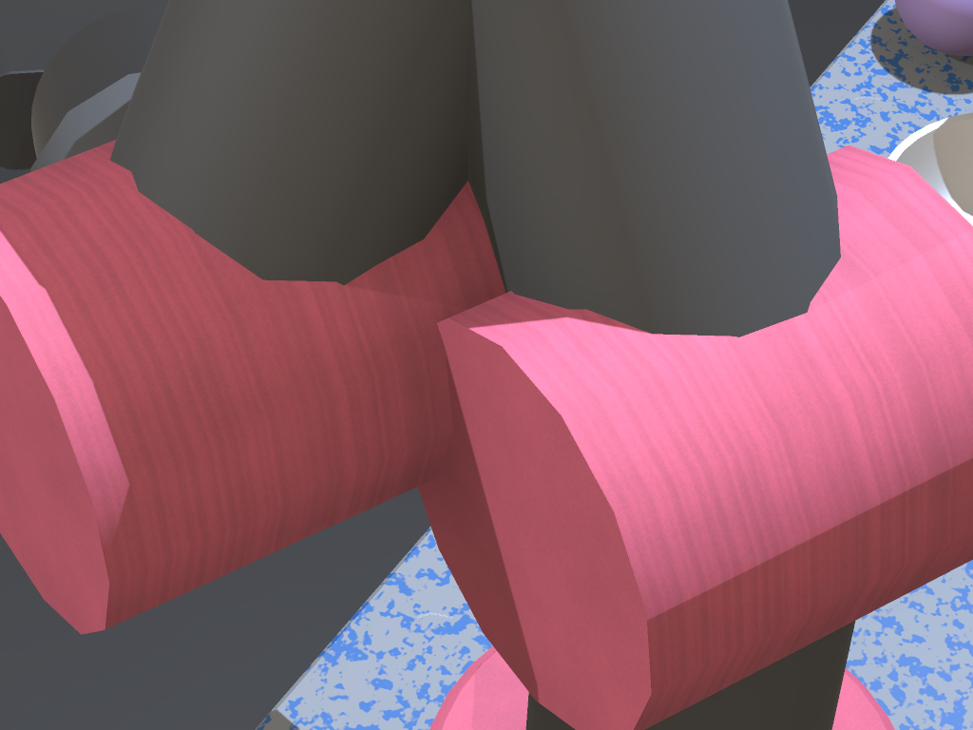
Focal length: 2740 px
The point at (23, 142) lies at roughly 762 mm from the camera.
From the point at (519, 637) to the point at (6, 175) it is 1438 mm.
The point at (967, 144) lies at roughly 967 mm from the camera.
